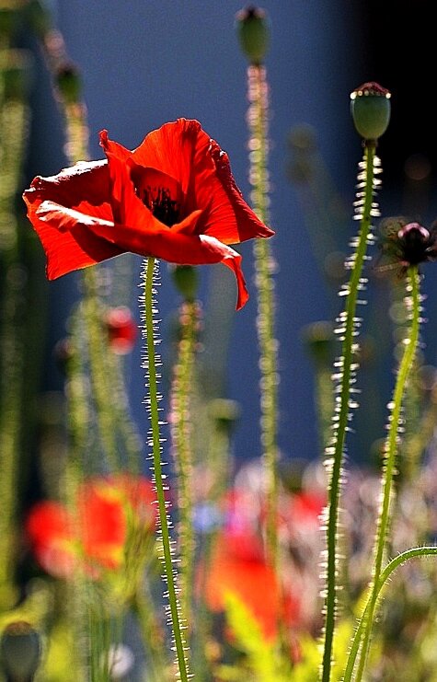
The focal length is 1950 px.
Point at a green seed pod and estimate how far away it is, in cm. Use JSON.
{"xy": [371, 109], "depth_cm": 56.1}
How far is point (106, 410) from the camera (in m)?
0.753
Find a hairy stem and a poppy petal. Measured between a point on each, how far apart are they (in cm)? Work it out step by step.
Hairy stem: at (185, 445), depth ≈ 61.6 cm
Poppy petal: at (150, 240), depth ≈ 51.4 cm
Difference in the image plane ≈ 6.0 cm
Depth difference = 61.6 - 51.4 = 10.2 cm
Total distance = sqrt(difference in the image plane^2 + depth difference^2) = sqrt(6.0^2 + 10.2^2) = 11.8 cm
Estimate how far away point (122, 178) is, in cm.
54.1
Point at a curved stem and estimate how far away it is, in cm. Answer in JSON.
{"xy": [393, 453], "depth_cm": 55.8}
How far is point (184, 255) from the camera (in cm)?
51.3
